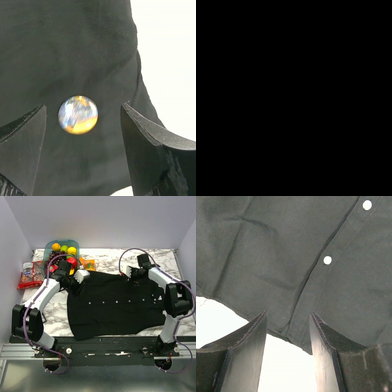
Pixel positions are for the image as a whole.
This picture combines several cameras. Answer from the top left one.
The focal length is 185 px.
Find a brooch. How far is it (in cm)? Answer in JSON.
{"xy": [78, 114], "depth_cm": 21.9}
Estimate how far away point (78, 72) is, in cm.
20.1
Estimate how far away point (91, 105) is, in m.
0.221
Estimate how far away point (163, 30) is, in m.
0.221
